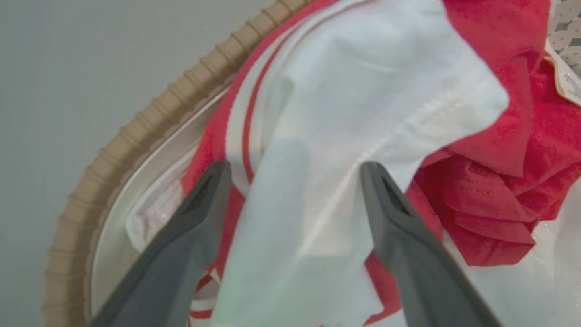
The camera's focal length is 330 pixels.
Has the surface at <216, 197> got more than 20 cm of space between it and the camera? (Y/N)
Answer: N
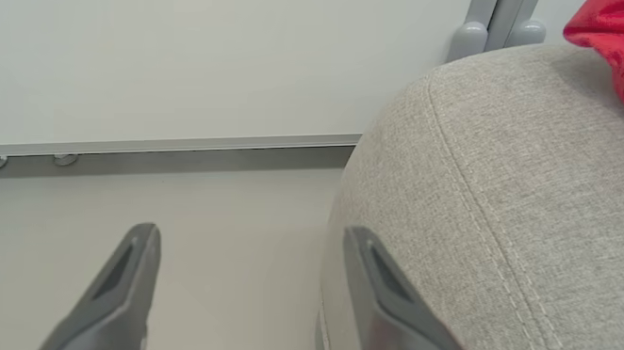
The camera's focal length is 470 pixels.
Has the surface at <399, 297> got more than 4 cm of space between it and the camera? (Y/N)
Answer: Y
